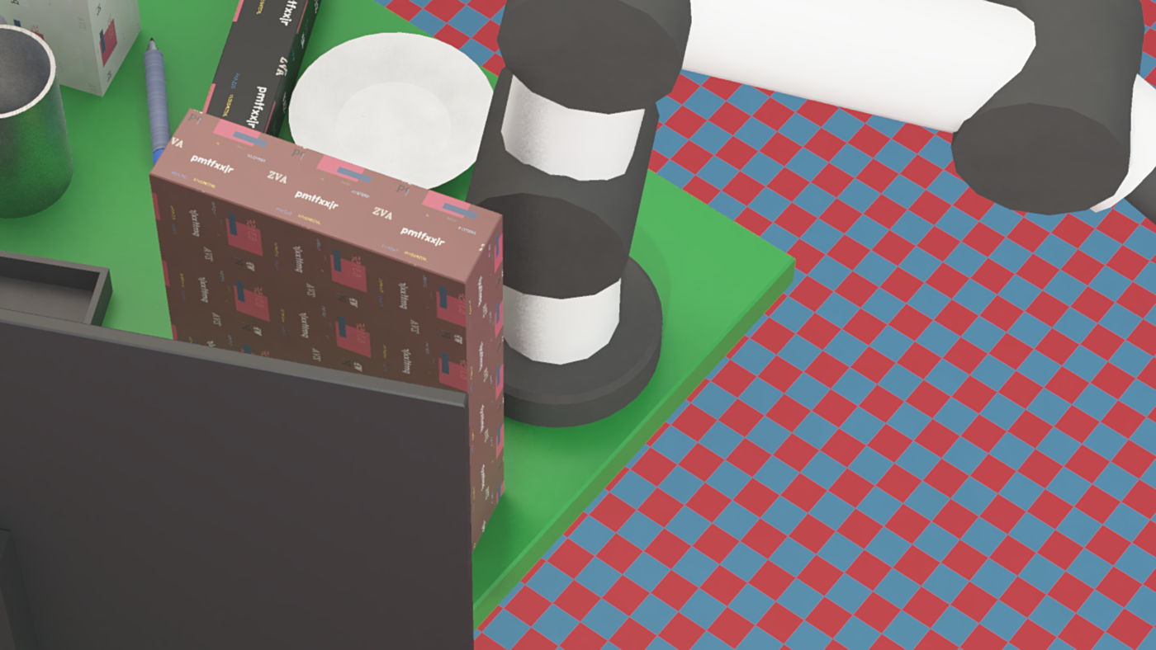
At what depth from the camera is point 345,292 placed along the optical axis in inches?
75.61

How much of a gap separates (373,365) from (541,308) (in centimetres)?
16.4

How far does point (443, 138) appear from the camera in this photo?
2.290 m

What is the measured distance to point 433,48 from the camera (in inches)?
91.27

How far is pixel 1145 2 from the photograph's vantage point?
3.530 metres

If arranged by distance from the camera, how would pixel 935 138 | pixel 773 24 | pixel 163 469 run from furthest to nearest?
pixel 935 138, pixel 773 24, pixel 163 469

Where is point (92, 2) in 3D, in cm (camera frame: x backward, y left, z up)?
(-223.9, 32.4, 21.6)

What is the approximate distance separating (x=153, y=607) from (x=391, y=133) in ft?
1.839

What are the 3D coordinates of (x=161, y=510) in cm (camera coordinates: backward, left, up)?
(-173.4, 21.5, -9.6)

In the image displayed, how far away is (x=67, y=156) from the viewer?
2.250 metres

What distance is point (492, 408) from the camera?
2.027 meters

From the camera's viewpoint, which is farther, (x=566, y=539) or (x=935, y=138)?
(x=935, y=138)

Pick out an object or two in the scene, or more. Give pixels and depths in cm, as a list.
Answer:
- box (334, 272): 190.9 cm
- plate (394, 107): 230.5 cm

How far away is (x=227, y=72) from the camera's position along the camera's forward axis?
227.2 centimetres

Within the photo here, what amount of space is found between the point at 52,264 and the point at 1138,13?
72.1cm

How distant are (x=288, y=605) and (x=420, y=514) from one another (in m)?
0.140

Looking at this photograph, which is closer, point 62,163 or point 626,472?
point 62,163

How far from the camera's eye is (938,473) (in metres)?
3.186
